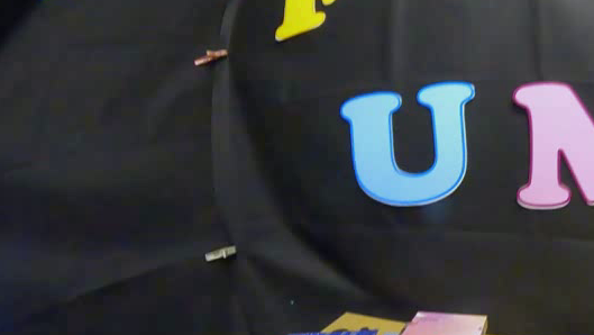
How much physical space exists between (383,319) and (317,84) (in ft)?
2.58

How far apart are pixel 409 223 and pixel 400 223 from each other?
0.083ft

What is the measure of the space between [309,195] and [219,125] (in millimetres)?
479

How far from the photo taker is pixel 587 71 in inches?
23.71

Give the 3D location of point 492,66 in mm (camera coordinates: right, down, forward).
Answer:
(406, -289, 744)

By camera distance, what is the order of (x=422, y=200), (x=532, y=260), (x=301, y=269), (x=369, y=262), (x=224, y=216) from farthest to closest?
(x=224, y=216)
(x=301, y=269)
(x=369, y=262)
(x=422, y=200)
(x=532, y=260)

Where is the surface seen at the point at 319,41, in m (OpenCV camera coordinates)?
(0.024, -0.438, 1.078)

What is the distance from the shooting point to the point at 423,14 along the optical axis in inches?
34.15

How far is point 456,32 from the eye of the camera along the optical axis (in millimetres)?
807

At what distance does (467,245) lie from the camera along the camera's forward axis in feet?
2.52

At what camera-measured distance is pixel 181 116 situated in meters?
1.26

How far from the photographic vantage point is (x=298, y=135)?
1.11 metres

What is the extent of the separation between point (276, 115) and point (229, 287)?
0.65 metres

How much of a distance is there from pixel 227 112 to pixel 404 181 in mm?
718

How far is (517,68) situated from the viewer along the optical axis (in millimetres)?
706

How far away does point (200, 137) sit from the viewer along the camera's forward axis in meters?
1.29

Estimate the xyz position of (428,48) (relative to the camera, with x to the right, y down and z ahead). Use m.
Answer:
(0.284, -0.351, 0.851)

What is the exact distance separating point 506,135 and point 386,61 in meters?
0.39

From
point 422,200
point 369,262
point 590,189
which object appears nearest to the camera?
point 590,189

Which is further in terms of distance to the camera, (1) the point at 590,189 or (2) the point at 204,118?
(2) the point at 204,118

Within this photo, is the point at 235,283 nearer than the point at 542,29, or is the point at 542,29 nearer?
the point at 542,29

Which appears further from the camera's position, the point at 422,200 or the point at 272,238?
the point at 272,238

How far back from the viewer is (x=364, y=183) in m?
0.95
